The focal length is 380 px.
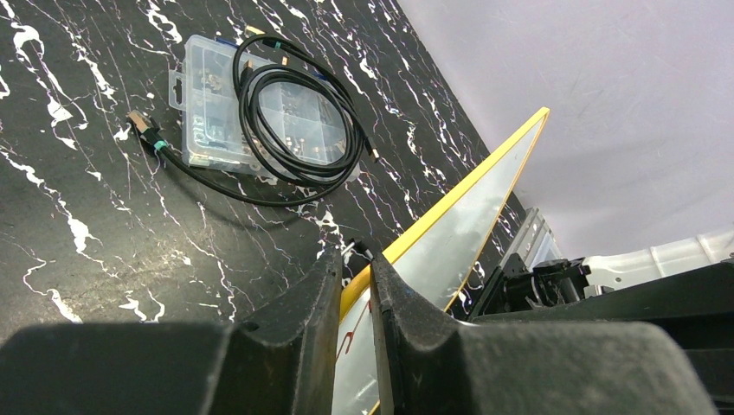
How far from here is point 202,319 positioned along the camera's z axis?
12.99 inches

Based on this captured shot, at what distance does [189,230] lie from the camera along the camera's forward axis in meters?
0.350

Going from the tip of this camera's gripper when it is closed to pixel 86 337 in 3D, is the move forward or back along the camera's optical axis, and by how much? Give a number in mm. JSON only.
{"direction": "back", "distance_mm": 117}

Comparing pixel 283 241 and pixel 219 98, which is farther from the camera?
pixel 283 241

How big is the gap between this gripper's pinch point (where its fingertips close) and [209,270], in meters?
0.246

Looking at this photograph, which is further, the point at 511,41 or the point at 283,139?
the point at 511,41

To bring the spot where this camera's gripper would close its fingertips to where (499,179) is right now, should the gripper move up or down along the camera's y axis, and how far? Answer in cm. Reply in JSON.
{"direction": "up", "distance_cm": 4.3}

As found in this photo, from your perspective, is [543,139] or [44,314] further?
[543,139]

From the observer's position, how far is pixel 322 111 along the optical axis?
1.514ft

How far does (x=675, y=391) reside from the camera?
3.0 centimetres

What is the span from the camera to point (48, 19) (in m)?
0.336

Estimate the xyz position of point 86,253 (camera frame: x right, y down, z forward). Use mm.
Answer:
(-217, 34, 292)

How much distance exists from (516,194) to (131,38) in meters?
0.779

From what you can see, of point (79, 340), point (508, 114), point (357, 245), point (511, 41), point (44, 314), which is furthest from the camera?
point (508, 114)

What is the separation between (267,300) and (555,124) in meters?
0.666

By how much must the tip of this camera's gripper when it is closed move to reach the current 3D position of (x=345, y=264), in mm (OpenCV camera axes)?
(-15, 46, 304)

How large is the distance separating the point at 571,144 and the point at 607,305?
0.647m

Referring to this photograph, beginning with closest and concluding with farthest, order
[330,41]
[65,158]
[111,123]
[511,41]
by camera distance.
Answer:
1. [65,158]
2. [111,123]
3. [330,41]
4. [511,41]

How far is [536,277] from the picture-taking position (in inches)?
23.56

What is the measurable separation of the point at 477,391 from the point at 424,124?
26.92 inches

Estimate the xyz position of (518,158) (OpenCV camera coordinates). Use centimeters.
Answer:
(13.7, -4.5, 32.1)

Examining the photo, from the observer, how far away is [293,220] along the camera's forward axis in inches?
16.88

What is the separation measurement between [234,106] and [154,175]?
0.102 metres

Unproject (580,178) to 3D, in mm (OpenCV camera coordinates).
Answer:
(454, -67, 766)

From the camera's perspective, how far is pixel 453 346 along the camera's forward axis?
0.038m

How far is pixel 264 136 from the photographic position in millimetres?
375

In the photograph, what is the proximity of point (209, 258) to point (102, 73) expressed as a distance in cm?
20.3
